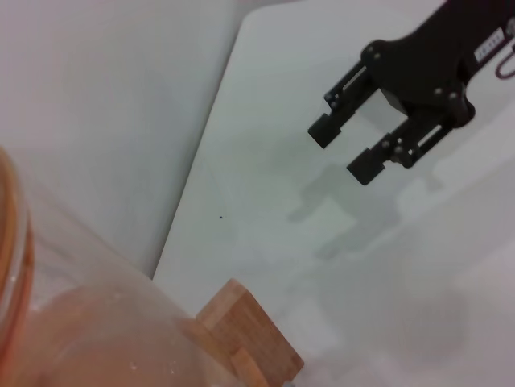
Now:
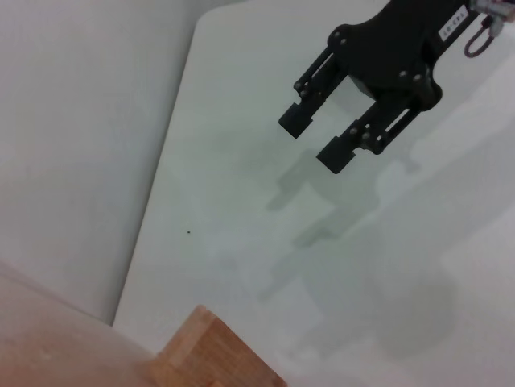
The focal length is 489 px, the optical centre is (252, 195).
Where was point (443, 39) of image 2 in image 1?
[478, 60]
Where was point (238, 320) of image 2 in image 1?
[261, 302]
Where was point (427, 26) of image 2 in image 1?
[464, 46]
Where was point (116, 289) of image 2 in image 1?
[151, 263]
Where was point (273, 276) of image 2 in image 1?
[297, 265]
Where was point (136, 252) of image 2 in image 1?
[172, 232]
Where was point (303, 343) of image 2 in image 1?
[320, 328]
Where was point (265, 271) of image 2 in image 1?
[290, 260]
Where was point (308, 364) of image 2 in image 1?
[323, 347]
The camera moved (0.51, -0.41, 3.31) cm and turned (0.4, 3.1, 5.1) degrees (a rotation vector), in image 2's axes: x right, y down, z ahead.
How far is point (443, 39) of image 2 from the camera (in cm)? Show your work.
In image 1: (478, 60)
Lens distortion: small
Without the rotation = (478, 60) rotated by (-0.4, -3.1, -5.1) degrees = (434, 49)
Parallax in y = 49 − 39 = 10 px
Pixels from centre = 49 − 195 = -146 px
Depth = (focal length × move down − pixels from centre × move ahead) ÷ parallax = (489 × (-0.41) − (-146) × 3.31) ÷ 10 = (-200.49 − (-483.26)) ÷ 10 = 282.77 ÷ 10 = 28.3 cm
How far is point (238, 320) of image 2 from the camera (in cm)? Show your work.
In image 1: (261, 302)
Lens distortion: small
Without the rotation = (261, 302) rotated by (-0.4, -3.1, -5.1) degrees = (244, 306)
Parallax in y = 306 − 320 = -14 px
Pixels from centre = 306 − 195 = 111 px
Depth = (focal length × move down − pixels from centre × move ahead) ÷ parallax = (489 × (-0.41) − 111 × 3.31) ÷ (-14) = (-200.49 − 367.41) ÷ (-14) = -567.9 ÷ (-14) = 40.6 cm
